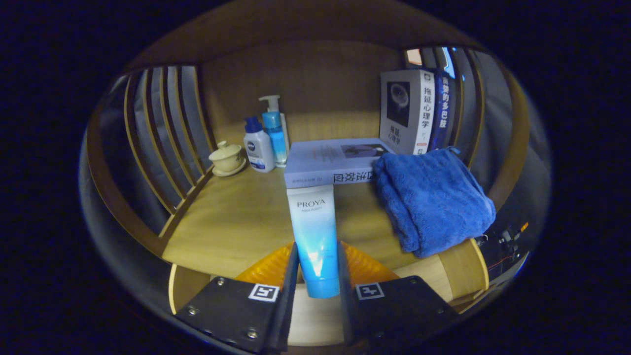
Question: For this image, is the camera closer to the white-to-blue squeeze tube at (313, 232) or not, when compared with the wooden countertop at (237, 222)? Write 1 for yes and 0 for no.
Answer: 1

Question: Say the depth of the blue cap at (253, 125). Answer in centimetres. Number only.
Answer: 29.0

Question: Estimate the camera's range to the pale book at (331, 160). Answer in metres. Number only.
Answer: 0.315

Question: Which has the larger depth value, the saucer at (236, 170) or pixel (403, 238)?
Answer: saucer at (236, 170)

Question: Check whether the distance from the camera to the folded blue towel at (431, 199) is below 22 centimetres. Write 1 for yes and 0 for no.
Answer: 1

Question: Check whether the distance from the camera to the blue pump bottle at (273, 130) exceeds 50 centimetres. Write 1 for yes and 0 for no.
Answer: 0

